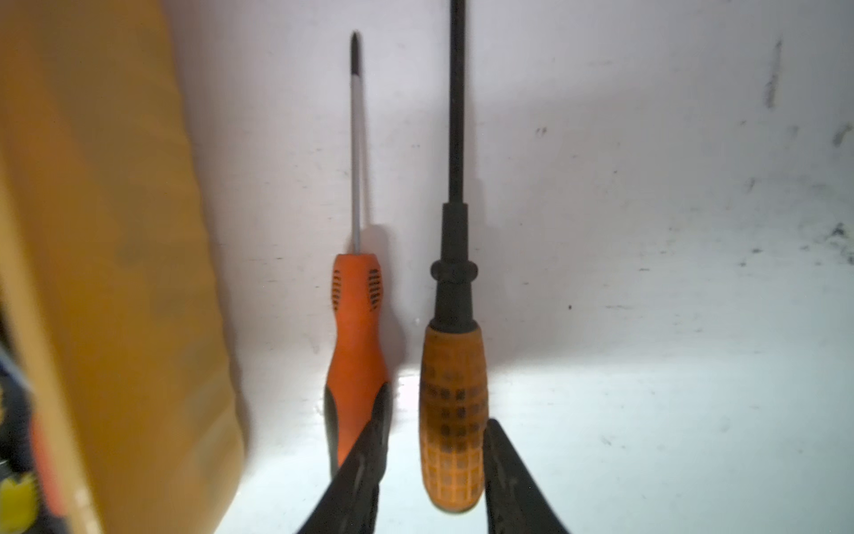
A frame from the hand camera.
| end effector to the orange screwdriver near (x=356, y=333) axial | 0.023 metres |
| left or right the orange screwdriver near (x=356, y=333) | left |
